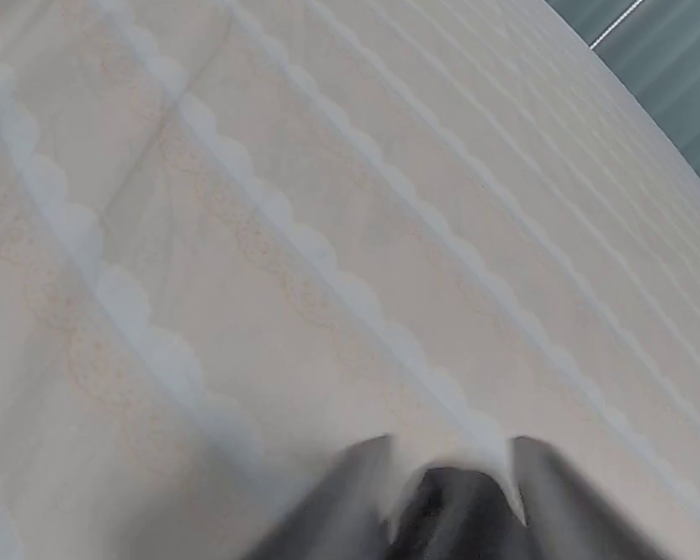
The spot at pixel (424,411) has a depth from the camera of 18.1 centimeters.
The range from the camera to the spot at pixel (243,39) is 23.7 centimeters.
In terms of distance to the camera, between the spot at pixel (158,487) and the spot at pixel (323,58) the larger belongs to the spot at pixel (323,58).
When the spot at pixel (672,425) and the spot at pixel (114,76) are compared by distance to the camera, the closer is the spot at pixel (114,76).
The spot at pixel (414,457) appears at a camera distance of 16.9 centimeters.
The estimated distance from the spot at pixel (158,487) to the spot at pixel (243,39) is 23.0 centimeters.
